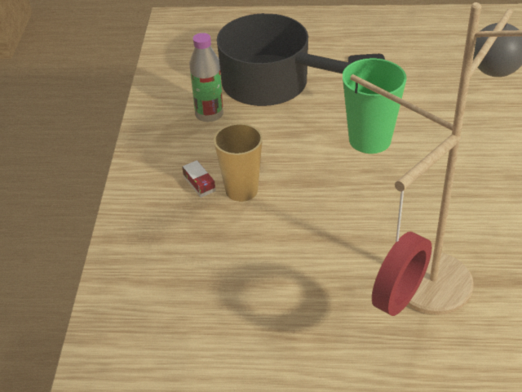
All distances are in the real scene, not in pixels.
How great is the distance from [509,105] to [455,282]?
462mm

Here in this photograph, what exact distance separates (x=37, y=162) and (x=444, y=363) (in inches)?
80.94

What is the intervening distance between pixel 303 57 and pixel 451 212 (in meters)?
0.390

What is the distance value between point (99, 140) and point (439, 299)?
1.979m

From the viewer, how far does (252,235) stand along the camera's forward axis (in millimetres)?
1316

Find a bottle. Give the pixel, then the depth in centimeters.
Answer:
(205, 80), 146.5 centimeters

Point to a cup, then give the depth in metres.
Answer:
(239,165), 1.307 metres

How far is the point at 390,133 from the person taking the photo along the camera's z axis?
116.2 centimetres

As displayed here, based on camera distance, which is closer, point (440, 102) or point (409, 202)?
point (409, 202)

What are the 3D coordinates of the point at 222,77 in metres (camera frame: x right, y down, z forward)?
(-0.073, -0.221, 1.579)

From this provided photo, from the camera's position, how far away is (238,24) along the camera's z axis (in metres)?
1.609

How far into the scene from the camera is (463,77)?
971 millimetres

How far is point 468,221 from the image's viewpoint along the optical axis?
1.320 m

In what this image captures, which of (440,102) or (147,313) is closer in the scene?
(147,313)

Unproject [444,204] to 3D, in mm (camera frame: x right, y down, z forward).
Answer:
(243, 11, 1110)

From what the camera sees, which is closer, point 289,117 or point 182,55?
point 289,117

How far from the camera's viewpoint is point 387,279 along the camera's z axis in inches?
39.49

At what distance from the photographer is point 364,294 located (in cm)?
122.2

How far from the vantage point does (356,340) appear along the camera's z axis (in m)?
1.162
